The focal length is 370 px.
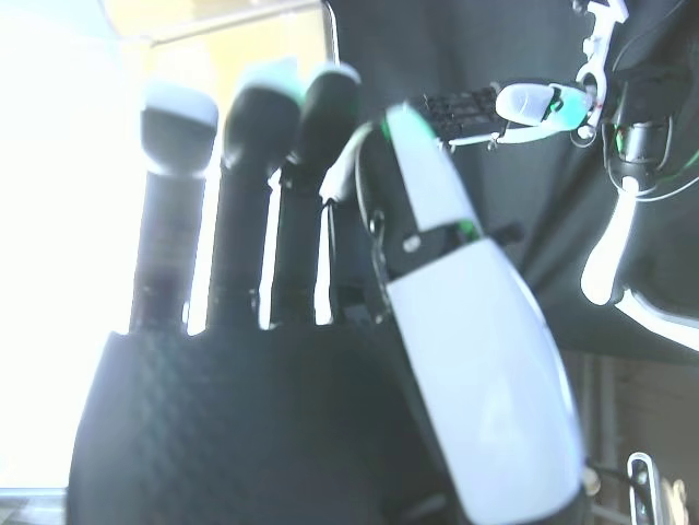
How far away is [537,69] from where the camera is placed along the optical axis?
70.1cm

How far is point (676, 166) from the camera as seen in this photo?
54.7cm
